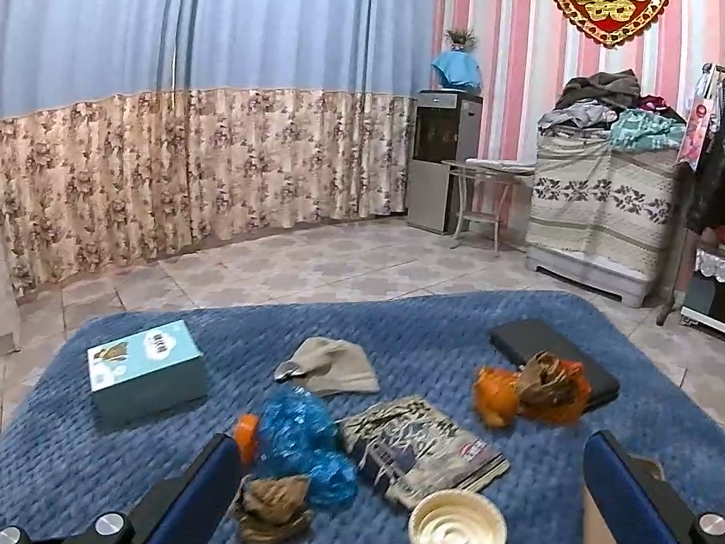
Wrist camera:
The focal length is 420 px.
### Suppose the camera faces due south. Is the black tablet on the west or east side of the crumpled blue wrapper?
west

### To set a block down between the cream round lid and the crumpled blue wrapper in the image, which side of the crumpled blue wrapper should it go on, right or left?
right

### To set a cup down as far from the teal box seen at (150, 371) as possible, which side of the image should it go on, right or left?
right

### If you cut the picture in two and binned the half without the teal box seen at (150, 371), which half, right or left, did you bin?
right

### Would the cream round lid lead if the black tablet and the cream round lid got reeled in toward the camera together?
yes

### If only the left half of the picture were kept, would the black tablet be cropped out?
yes

